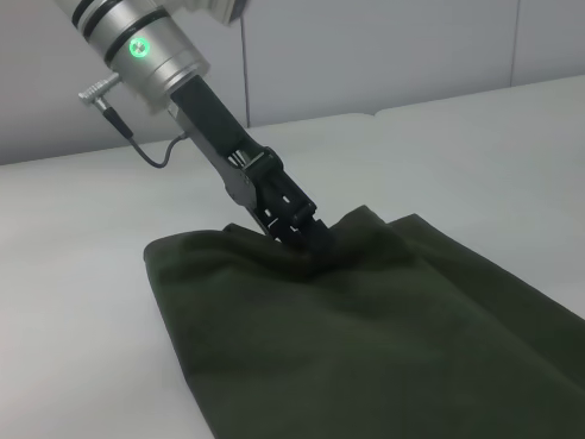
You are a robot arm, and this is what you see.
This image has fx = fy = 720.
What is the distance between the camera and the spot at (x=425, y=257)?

0.572 meters or so.

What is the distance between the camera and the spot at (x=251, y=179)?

0.519 meters or so.

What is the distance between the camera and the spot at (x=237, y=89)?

0.885 meters or so.

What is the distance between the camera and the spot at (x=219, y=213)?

0.668 meters or so.

